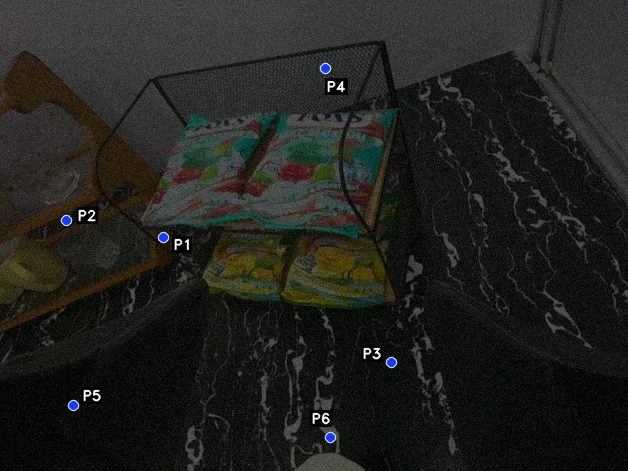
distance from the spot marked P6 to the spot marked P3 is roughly 10.6 cm
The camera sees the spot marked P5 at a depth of 6.9 cm.
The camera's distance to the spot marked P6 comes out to 41.7 cm.
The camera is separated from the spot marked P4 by 39.2 cm.
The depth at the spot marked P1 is 64.9 cm.
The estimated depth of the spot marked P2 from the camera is 82.1 cm.
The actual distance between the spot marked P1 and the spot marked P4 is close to 40.8 cm.
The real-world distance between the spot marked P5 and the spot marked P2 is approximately 89.7 cm.
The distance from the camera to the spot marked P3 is 43.8 cm.
